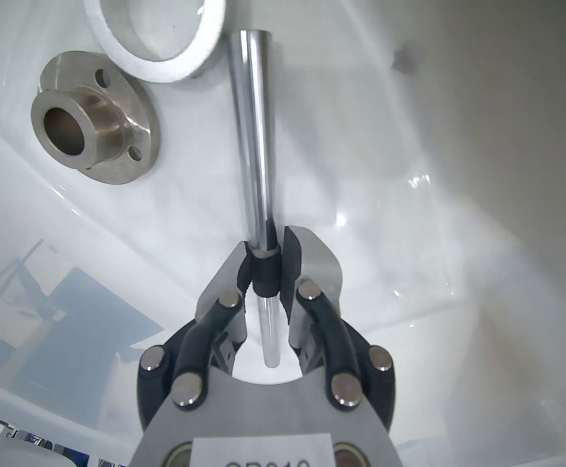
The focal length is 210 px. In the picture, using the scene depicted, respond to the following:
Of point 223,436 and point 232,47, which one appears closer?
point 223,436

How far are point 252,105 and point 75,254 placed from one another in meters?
0.158

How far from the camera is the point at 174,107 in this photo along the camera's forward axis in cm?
9.6

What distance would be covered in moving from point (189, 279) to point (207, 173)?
0.266 ft

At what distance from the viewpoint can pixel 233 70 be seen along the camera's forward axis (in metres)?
0.074

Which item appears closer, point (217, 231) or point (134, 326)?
point (217, 231)

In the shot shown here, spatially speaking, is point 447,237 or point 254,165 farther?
point 447,237

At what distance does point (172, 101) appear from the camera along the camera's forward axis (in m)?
0.095

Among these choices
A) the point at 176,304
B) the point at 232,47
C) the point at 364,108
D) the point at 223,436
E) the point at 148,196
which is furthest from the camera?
the point at 176,304

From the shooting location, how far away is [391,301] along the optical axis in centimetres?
15.5

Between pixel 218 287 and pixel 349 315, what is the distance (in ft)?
0.386

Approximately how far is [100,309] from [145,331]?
41 millimetres

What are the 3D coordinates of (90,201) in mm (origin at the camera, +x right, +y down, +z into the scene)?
(-110, -16, 119)

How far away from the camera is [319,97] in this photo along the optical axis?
0.297ft

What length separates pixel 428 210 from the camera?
11.8 cm

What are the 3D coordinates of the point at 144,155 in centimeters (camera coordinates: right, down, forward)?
(-6.4, -3.5, 9.8)

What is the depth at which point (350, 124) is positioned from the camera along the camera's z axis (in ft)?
0.314

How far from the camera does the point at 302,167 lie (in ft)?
0.351

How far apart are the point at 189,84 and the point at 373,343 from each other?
0.741 feet

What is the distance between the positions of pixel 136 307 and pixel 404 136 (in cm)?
21.5

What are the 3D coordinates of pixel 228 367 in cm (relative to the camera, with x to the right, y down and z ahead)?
(-2.0, 5.3, 8.0)

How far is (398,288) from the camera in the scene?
14.7 centimetres

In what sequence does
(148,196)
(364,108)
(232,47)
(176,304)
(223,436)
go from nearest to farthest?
(223,436), (232,47), (364,108), (148,196), (176,304)
